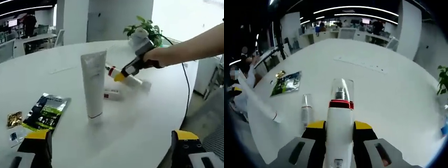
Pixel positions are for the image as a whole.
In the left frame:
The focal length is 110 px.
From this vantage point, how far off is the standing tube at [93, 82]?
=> 8.4 inches
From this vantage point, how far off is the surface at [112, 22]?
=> 115.2 inches
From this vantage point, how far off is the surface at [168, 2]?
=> 66.1 inches
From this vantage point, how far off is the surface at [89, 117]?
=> 10.3 inches
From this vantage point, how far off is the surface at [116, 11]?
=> 105.6 inches
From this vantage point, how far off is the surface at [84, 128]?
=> 10.3 inches
